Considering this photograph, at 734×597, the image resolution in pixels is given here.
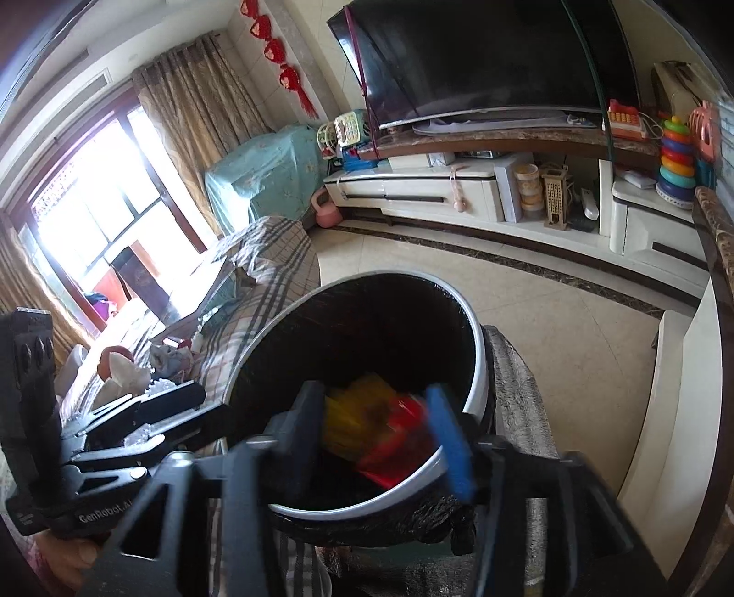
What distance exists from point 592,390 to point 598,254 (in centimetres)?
44.5

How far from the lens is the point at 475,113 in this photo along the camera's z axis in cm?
85.1

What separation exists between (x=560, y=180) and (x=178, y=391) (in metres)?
1.031

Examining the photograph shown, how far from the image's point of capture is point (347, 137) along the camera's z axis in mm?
1349

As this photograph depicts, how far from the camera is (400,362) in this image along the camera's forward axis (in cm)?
29.6

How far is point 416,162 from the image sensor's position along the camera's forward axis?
107.7 cm

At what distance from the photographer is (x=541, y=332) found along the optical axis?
688 millimetres

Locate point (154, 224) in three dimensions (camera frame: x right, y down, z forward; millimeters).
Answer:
(-2936, -1219, 2819)

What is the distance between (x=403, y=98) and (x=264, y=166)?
1045mm

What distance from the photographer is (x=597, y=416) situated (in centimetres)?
45.9

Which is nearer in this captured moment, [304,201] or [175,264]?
[304,201]

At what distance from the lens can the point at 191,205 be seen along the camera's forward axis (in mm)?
2021

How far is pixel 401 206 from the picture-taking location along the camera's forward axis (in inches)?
50.28

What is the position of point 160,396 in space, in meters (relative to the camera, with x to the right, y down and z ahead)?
(-0.149, 0.057, 0.151)

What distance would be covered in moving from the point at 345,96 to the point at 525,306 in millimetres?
1672

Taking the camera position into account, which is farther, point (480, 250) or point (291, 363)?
point (480, 250)

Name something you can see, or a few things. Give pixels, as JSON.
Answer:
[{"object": "red snack wrapper", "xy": [404, 441]}, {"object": "yellow wrapper", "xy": [353, 413]}]

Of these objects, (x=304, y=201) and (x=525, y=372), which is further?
(x=304, y=201)
